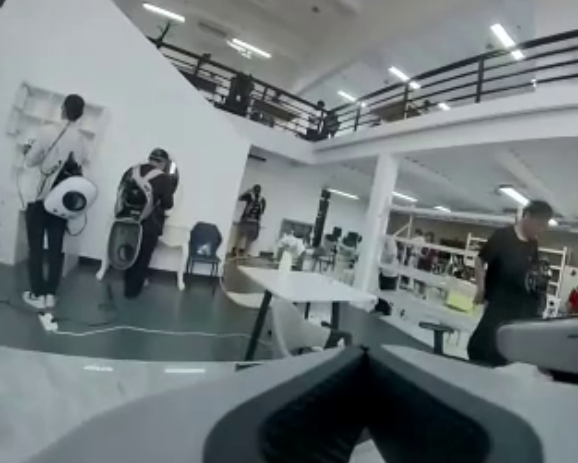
**What is the distance between the camera and the spot at pixel x=159, y=183? I need it in cm. Leave out the unit.**
309

**What is the distance between the camera and the spot at pixel x=167, y=281? I need it in cm. Leave out the unit.**
376

**What is the distance between the camera and the spot at pixel x=268, y=4? I need it in cm. Leave out the unit.**
580

